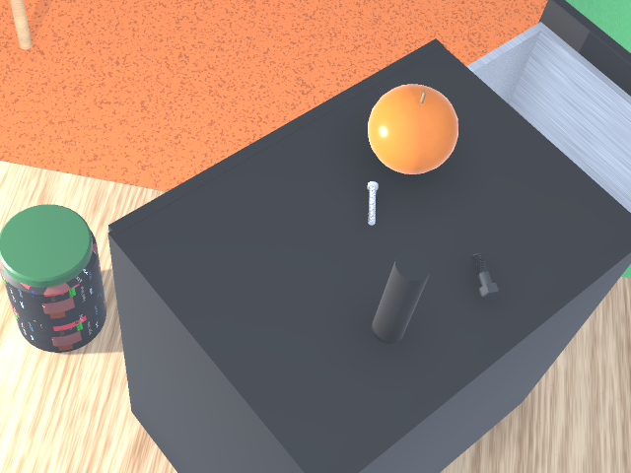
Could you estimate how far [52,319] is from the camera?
867 millimetres

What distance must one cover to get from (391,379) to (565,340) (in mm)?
270

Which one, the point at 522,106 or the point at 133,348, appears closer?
the point at 133,348

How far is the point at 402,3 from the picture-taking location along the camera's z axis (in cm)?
235.2

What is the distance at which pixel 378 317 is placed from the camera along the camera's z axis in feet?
1.971

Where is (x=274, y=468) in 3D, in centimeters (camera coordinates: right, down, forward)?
(-2.7, 15.3, 60.9)

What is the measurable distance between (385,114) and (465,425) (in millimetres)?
277

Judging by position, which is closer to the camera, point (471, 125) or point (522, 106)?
point (471, 125)

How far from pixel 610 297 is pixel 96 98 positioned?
1369mm

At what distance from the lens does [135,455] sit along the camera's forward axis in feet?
2.904

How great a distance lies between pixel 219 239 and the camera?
2.113ft

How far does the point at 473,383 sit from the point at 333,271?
121mm

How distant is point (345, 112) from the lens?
72.0cm

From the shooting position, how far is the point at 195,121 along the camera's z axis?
206.8 cm

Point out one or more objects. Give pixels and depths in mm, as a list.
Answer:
- cylinder (401,295): 561 mm

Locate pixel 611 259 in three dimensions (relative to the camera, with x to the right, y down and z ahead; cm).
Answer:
(21.5, 1.7, 67.3)

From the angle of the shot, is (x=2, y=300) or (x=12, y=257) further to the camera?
(x=2, y=300)

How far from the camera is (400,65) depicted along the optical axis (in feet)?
2.472
